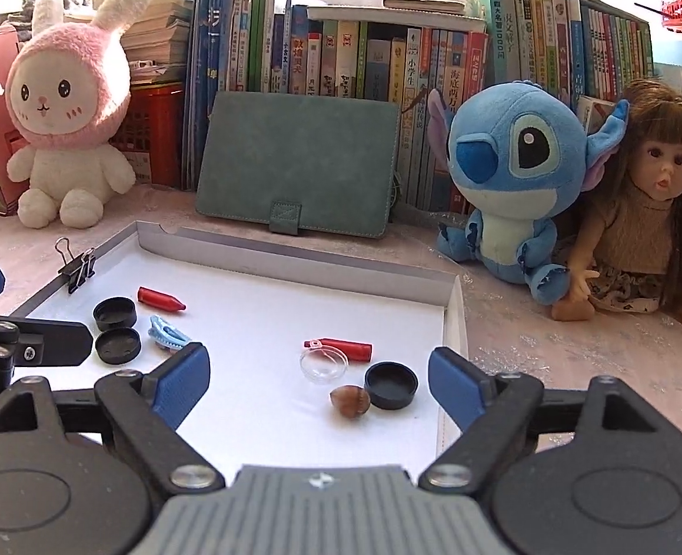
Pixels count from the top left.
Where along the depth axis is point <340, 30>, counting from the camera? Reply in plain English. Approximately 0.449 m.
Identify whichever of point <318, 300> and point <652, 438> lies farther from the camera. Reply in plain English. Probably point <318, 300>.
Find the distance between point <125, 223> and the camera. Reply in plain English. Maybe 0.456 m.
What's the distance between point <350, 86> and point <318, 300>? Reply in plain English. Around 0.274 m.
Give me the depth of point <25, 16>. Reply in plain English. I'd estimate 0.480 m.
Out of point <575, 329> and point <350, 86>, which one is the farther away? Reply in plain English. It would be point <350, 86>.
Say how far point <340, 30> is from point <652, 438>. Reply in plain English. Roughly 0.502 m in a straight line.
